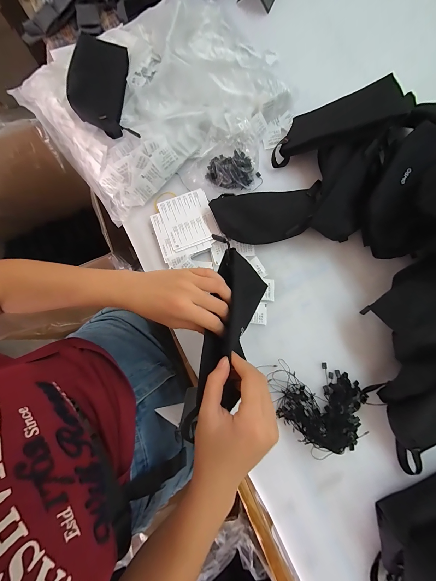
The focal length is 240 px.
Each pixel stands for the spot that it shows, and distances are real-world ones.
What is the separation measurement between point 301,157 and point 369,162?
0.401 ft

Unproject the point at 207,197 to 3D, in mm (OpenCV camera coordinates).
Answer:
(-20, -181, 466)

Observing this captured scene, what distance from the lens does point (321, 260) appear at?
42.8 centimetres

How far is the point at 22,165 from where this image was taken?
0.758 meters

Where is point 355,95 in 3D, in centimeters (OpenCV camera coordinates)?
(24.0, -34.0, 41.6)

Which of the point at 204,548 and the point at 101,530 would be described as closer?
the point at 101,530

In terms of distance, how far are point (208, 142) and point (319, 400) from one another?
50.6 centimetres

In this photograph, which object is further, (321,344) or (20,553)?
(321,344)

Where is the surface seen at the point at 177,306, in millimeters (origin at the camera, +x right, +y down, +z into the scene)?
(-43, 17, 254)

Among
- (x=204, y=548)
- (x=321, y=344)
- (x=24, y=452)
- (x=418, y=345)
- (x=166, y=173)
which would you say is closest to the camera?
(x=24, y=452)

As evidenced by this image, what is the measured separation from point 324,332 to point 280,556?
1.108ft

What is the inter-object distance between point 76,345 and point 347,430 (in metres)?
0.434

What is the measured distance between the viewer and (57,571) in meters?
0.168

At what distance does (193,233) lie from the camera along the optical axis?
44.3 centimetres

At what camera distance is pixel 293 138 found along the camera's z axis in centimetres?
45.3

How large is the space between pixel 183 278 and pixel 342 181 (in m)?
0.318

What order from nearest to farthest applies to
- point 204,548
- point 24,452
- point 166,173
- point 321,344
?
point 24,452
point 204,548
point 321,344
point 166,173

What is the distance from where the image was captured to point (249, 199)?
0.435 m

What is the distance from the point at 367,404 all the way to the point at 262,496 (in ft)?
0.712

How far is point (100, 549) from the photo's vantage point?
19.8 cm

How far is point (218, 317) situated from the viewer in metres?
0.269

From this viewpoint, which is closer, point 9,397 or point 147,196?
point 9,397

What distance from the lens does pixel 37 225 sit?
1.097 meters
